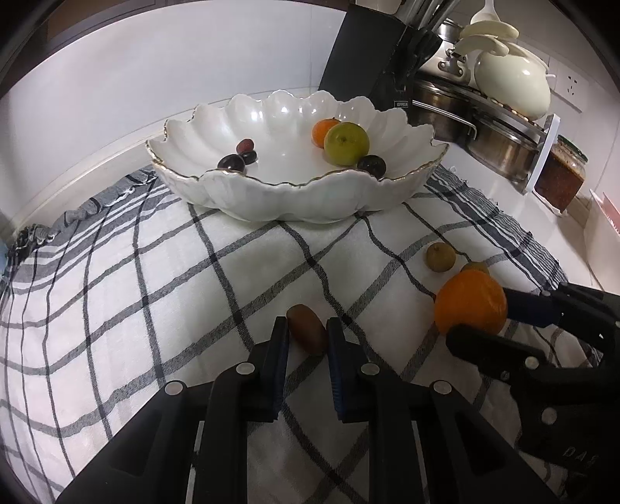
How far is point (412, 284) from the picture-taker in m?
0.15

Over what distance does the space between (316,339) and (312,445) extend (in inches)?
2.21

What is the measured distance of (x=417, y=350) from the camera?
124 mm

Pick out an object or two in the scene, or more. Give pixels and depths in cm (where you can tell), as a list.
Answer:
- small brown oval fruit (307, 329): 12.0 cm
- checked cloth (193, 290): 14.7 cm
- small orange fruit (323, 131)
- jar (562, 174)

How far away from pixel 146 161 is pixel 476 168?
53.1 centimetres

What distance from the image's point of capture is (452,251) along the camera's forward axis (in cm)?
15.6

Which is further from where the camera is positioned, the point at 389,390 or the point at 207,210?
the point at 207,210

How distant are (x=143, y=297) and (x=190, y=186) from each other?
0.09 meters

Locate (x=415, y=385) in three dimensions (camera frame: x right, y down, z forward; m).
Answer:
(0.039, 0.044, 0.072)

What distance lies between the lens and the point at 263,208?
0.456 feet

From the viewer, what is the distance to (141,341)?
4.72 inches

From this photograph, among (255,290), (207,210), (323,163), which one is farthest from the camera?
(323,163)

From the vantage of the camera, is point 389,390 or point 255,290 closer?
point 389,390

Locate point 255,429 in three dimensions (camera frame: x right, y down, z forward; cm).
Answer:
(-2.5, 8.2, 9.5)

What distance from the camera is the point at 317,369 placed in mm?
118

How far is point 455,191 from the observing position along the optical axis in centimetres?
24.4

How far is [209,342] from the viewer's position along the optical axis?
4.93 inches

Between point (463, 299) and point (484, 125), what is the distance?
0.41m
